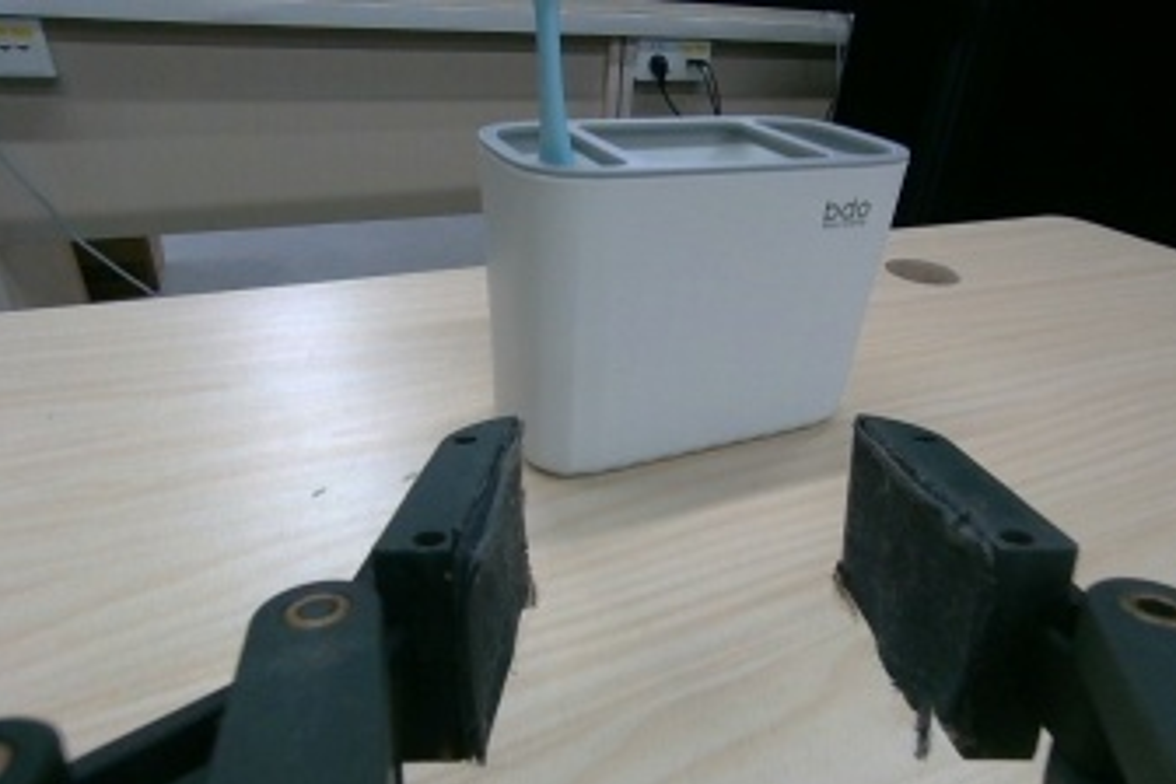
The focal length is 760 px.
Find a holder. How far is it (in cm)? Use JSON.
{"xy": [691, 288], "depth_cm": 25.3}
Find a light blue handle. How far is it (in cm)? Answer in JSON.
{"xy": [554, 78], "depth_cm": 21.6}
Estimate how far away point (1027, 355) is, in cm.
40.3
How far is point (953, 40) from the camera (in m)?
1.317
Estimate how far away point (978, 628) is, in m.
0.073
